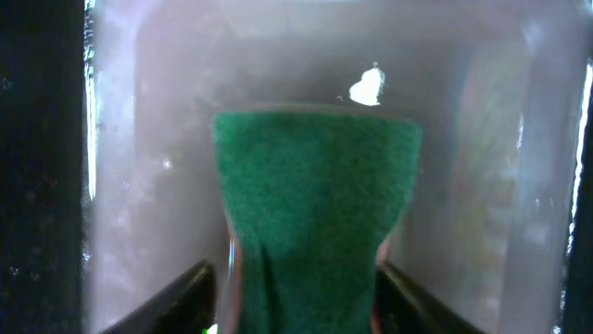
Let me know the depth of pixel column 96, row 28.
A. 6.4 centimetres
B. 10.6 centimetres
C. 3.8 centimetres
B
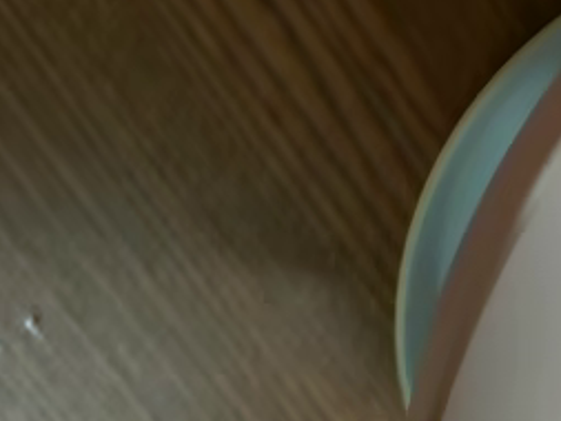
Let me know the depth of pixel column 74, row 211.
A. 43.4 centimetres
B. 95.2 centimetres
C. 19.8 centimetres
C
